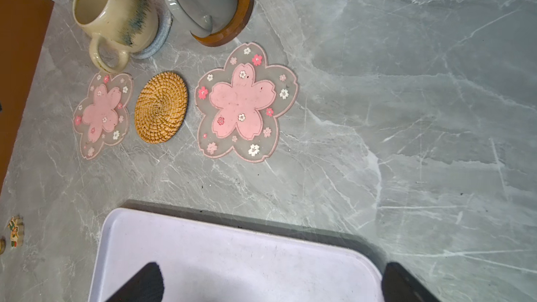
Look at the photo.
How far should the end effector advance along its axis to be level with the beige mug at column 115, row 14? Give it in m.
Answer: 0.305 m more.
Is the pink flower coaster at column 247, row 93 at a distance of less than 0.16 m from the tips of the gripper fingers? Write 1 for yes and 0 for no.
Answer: 0
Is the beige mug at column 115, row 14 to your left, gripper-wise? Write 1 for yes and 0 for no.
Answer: 1
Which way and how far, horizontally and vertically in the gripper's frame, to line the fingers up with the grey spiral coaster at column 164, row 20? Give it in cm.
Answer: Shift 18.6 cm to the left and 6.6 cm up.
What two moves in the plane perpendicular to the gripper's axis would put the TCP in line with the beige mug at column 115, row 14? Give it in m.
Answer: The in-plane displacement from the gripper axis to the beige mug at column 115, row 14 amounts to 0.217 m to the left and 0.077 m up.
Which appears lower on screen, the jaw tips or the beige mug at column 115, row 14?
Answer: The jaw tips are lower in the camera image.
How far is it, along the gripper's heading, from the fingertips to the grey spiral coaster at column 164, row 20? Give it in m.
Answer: Around 0.389 m to go.
